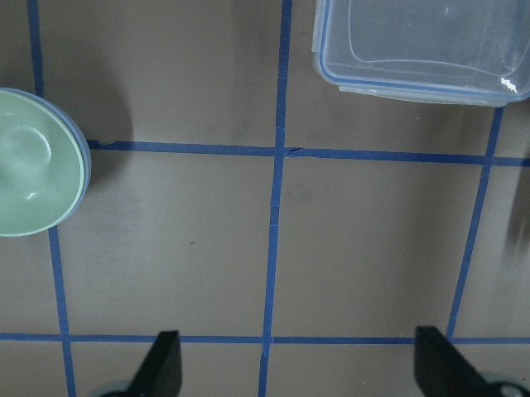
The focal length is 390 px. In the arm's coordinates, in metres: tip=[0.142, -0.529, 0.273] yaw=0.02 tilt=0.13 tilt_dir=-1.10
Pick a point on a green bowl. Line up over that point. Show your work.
Green bowl: pixel (45, 155)
Going straight down, the gripper lands at: (263, 195)
Error right in the picture ≈ -0.226 m
Error up in the picture ≈ 0.053 m
Picture right, in the arm's axes = (cos(yaw), sin(yaw)) = (cos(0.02), sin(0.02)) = (1.000, 0.020)
Picture up, in the arm's axes = (-sin(yaw), cos(yaw)) = (-0.020, 1.000)
Move = error right × picture right + error up × picture up = -0.226 × (1.000, 0.020) + 0.053 × (-0.020, 1.000) = (-0.227, 0.048) m
Target = tip + move = (0.142, -0.529) + (-0.227, 0.048) = (-0.085, -0.481) m
Length of the move = √((-0.227)² + 0.048²) = 0.232 m
Already lined up (within 0.02 m)? 0.232 ≥ 0.02, so no
